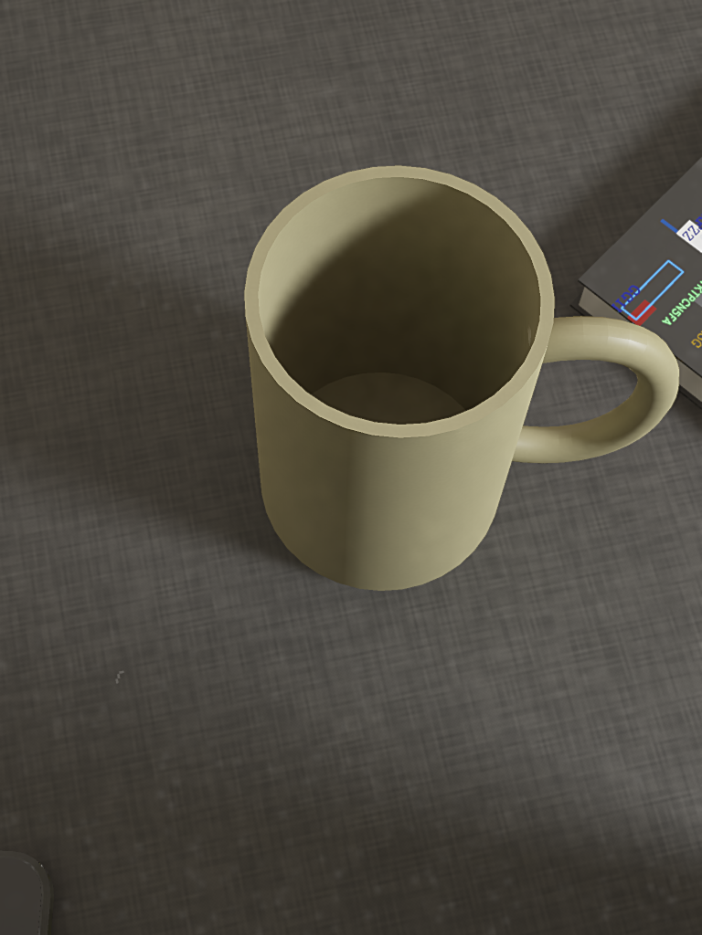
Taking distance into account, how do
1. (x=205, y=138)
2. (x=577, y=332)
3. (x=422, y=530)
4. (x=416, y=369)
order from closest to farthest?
(x=577, y=332), (x=422, y=530), (x=416, y=369), (x=205, y=138)

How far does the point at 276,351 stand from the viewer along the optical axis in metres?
0.370

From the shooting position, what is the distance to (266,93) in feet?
1.524

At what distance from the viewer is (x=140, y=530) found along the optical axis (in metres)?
0.406

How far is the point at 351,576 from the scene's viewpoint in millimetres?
394

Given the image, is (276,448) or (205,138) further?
(205,138)

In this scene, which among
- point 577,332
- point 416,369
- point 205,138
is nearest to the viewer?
point 577,332

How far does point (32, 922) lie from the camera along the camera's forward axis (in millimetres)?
358

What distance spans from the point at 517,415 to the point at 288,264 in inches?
2.53

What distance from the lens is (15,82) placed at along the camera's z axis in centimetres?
46.4

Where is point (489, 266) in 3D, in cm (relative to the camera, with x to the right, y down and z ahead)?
(3.3, -4.8, 34.8)

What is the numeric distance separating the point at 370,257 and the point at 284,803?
141mm

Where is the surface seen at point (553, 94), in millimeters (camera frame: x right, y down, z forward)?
(64, -118, 467)

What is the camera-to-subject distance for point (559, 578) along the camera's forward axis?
404mm

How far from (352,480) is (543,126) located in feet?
0.591

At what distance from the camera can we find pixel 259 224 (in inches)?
17.55

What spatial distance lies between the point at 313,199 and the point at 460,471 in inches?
2.73

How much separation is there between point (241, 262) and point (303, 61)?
0.250 ft

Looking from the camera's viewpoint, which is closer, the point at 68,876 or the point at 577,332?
the point at 577,332

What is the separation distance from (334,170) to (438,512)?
14.7 centimetres

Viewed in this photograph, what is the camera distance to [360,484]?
333 mm

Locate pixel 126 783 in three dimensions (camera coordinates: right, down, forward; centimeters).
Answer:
(-5.8, 8.2, 37.9)

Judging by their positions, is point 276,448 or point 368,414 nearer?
point 276,448
